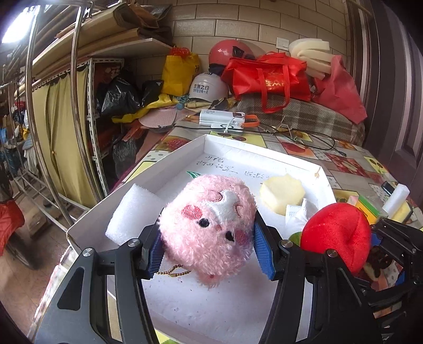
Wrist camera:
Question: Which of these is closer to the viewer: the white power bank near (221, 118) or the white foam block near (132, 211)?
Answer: white foam block

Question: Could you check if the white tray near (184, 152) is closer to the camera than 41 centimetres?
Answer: Yes

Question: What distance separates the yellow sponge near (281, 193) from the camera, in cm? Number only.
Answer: 20.6

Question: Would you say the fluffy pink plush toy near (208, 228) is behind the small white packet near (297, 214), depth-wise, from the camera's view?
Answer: No

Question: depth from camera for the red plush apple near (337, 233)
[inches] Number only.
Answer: 3.0

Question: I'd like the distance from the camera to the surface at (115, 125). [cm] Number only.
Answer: 86.9

